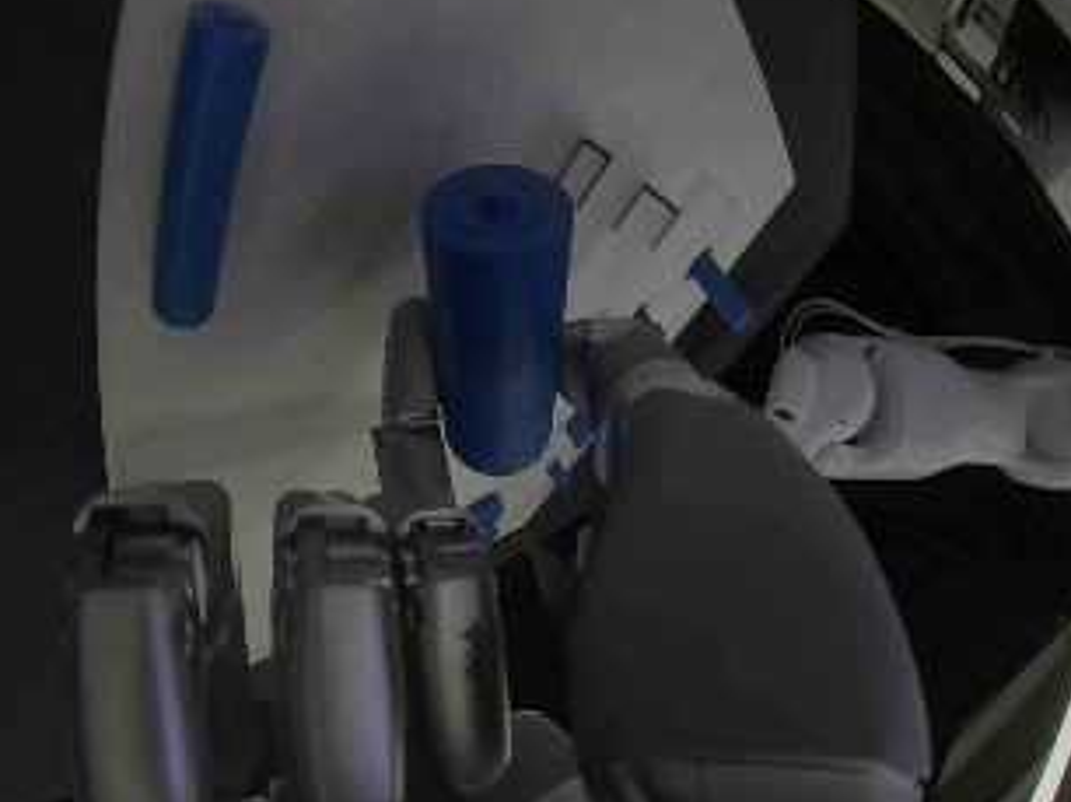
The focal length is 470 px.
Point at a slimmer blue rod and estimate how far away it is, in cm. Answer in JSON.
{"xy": [204, 159], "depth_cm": 6.5}
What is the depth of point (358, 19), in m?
0.078
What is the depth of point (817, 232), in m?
0.476
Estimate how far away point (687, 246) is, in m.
0.244
